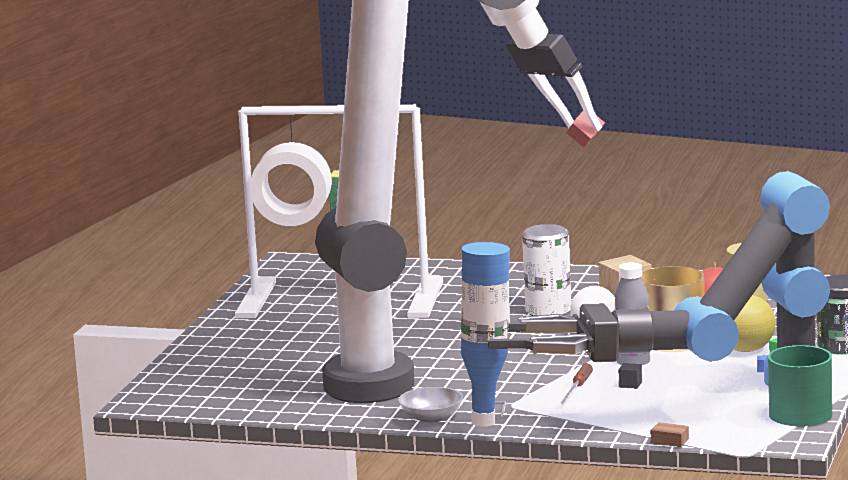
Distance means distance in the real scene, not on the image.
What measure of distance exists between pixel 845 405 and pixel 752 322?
218mm

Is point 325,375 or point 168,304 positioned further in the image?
point 168,304

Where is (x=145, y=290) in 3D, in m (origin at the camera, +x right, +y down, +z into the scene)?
(-0.631, 0.114, 6.738)

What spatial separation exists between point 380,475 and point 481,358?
1.89 m

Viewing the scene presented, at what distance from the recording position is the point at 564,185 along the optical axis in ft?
24.13

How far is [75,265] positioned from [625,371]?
10.454 feet

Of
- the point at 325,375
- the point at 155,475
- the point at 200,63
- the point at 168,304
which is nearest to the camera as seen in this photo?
the point at 325,375

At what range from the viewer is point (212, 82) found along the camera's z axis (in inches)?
301.73

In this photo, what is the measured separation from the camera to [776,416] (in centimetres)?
380.4

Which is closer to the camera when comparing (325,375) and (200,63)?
(325,375)

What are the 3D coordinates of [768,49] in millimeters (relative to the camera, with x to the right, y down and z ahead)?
(871, -482, 7520)

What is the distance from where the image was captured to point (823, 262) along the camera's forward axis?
6.68 m

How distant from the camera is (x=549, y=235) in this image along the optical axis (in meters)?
4.21

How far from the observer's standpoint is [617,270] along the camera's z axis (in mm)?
4256

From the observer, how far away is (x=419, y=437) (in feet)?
12.58

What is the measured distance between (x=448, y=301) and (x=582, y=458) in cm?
61.0

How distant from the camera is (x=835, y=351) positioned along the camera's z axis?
4.03 m
